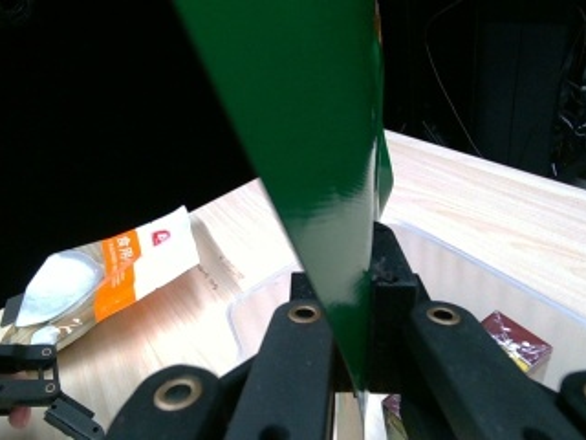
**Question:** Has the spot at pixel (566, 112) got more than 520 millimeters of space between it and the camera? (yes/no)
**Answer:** yes

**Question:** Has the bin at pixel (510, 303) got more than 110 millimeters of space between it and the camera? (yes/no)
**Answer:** yes

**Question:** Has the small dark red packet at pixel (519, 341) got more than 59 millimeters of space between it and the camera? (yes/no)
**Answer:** yes

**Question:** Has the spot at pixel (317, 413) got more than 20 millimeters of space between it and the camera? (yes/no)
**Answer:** yes

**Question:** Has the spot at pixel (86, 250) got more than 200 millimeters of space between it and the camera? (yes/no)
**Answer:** yes

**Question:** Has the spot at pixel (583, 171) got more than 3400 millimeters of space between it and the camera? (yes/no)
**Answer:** no

